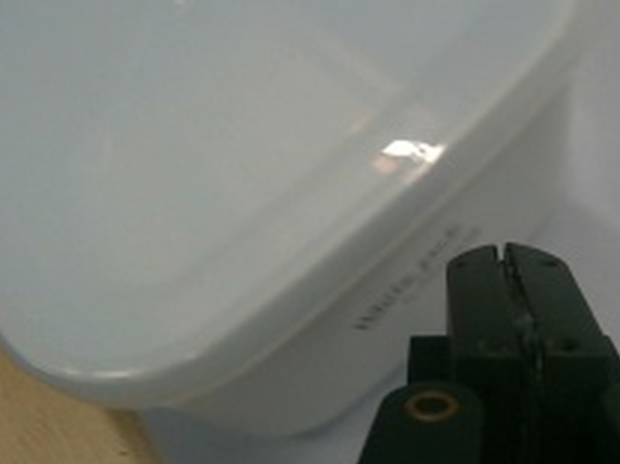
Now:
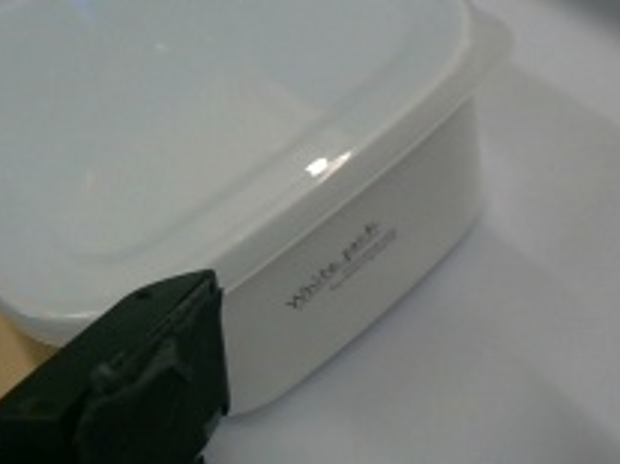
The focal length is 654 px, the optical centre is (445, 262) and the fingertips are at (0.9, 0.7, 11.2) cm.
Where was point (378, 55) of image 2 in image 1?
[468, 6]
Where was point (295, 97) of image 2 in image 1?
[365, 65]
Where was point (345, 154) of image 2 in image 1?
[435, 146]
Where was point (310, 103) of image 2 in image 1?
[385, 73]
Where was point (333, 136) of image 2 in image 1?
[420, 116]
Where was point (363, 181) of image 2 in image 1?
[453, 183]
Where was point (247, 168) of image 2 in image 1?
[314, 161]
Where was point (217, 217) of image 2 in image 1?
[285, 226]
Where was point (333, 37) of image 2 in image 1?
out of view
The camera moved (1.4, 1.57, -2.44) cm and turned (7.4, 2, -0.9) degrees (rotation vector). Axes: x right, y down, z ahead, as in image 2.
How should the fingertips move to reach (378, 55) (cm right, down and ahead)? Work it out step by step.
Match in image 1: (468, 6)
Lens distortion: small
Without the rotation = (468, 6) rotated by (-7.4, -2, 0.9) degrees = (448, 100)
Shift in x = 448 − 378 = 70 px
Pixels from centre = 448 − 445 = 3 px
Depth = (focal length × move right − pixels from centre × move ahead) ÷ shift = (654 × 1.4 − 3 × (-2.44)) ÷ 70 = (915.6 − (-7.32)) ÷ 70 = 922.92 ÷ 70 = 13.2 cm
Right of the camera = (x − centre x) × depth ÷ focal length = (378 − 445) × 13.2 ÷ 654 = -1.4 cm
Down from the camera = (y − centre y) × depth ÷ focal length = (55 − 262) × 13.2 ÷ 654 = -4.2 cm
Offset = (right, down, depth) − fingertips = (-1.4, -4.2, 13.2) − (0.9, 0.7, 11.2) = (-2.3, -4.9, 2.0) cm
Between the fingers? no
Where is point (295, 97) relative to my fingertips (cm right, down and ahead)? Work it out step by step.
Match in image 1: (365, 65)
Lens distortion: small
Without the rotation = (365, 65) rotated by (-7.4, -2, 0.9) degrees = (347, 152)
Shift in y = 152 − 97 = 55 px
Pixels from centre = 152 − 262 = -110 px
Depth = (focal length × move down − pixels from centre × move ahead) ÷ shift = (654 × 1.57 − (-110) × (-2.44)) ÷ 55 = (1026.78 − 268.4) ÷ 55 = 758.38 ÷ 55 = 13.8 cm
Right of the camera = (x − centre x) × depth ÷ focal length = (295 − 445) × 13.8 ÷ 654 = -3.2 cm
Down from the camera = (y − centre y) × depth ÷ focal length = (97 − 262) × 13.8 ÷ 654 = -3.5 cm
Offset = (right, down, depth) − fingertips = (-3.2, -3.5, 13.8) − (0.9, 0.7, 11.2) = (-4.1, -4.2, 2.6) cm
Between the fingers? no
